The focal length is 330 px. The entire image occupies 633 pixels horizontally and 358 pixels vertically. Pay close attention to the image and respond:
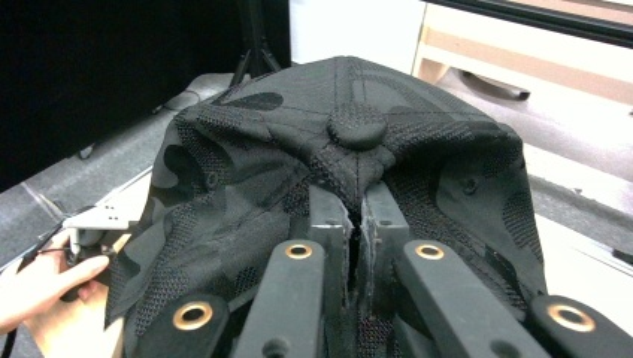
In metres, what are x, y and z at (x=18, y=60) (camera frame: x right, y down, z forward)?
(-1.025, -0.408, 1.114)

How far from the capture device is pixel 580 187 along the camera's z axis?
4.406ft

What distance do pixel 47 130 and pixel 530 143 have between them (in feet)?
6.90

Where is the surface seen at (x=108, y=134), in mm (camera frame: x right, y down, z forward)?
(-970, -204, 1506)

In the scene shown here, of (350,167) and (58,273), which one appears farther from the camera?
(58,273)

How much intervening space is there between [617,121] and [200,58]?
214.7cm

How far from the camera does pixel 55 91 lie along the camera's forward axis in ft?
4.09

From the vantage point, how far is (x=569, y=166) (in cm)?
141.9

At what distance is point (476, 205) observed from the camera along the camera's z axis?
4.88 inches

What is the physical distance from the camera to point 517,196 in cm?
12.8

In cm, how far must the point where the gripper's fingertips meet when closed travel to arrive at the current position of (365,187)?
2.2

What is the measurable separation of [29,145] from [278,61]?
1103 millimetres

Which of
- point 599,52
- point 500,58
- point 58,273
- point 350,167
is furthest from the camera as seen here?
point 500,58

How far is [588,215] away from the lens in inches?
49.88

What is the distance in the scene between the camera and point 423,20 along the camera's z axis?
1.33 m

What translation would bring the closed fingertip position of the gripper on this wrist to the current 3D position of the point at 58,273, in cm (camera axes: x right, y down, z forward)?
(-33.1, 11.3, 29.2)

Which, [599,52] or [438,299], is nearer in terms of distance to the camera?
[438,299]

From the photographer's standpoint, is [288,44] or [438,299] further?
[288,44]

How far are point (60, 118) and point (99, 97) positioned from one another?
168 millimetres

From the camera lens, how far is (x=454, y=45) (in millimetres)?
1366

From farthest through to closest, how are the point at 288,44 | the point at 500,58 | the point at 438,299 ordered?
the point at 288,44 → the point at 500,58 → the point at 438,299

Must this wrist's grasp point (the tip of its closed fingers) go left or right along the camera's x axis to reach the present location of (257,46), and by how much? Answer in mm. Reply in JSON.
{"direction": "left", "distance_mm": 282}

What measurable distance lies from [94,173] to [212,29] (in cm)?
91.1

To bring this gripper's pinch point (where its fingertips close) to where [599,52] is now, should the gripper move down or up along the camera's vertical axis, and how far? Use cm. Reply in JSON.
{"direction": "up", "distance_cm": 44.7}

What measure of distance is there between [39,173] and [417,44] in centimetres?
178.3

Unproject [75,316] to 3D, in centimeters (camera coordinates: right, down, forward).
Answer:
(-34.3, 19.7, 45.9)

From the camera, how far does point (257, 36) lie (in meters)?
1.48
